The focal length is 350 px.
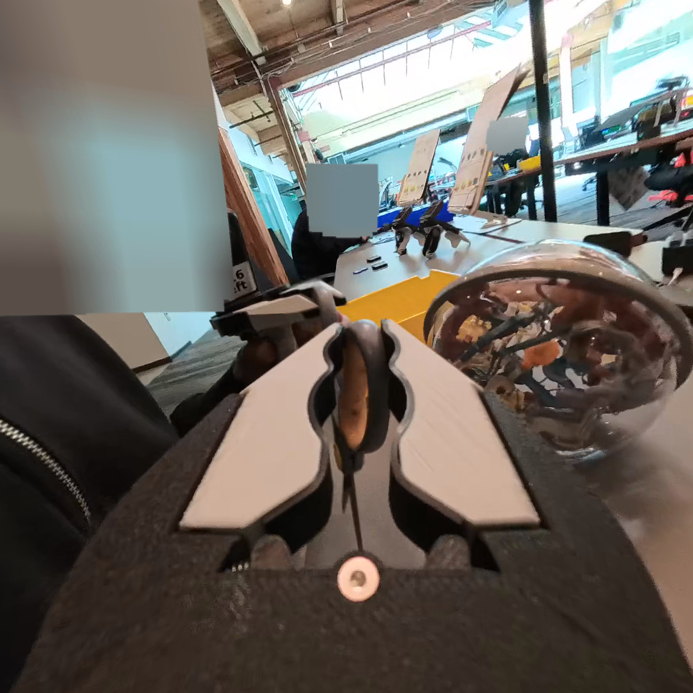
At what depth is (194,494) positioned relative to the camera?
70 mm

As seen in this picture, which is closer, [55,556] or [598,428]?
[55,556]

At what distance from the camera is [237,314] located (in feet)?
0.867

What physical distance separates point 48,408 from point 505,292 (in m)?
0.341

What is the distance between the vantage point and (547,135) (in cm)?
140.0

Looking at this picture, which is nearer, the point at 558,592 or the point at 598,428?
the point at 558,592

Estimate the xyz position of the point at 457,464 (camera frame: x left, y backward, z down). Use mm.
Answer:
(-24, -72, 25)

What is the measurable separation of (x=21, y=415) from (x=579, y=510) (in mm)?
306

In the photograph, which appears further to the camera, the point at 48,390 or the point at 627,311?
the point at 48,390

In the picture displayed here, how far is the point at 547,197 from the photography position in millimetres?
1485

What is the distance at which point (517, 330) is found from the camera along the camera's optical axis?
26.2 cm

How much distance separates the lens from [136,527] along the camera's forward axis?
0.212 ft

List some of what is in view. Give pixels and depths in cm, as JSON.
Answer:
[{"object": "yellow bin", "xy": [394, 299], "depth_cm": 70.7}, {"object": "blade", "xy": [353, 501], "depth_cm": 34.1}]

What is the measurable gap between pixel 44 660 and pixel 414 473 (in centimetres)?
6.2

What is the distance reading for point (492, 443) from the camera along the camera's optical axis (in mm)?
77

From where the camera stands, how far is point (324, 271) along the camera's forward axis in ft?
7.871

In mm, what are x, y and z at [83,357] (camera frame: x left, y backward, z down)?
(227, -321, 10)

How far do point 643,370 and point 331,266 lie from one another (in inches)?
87.18
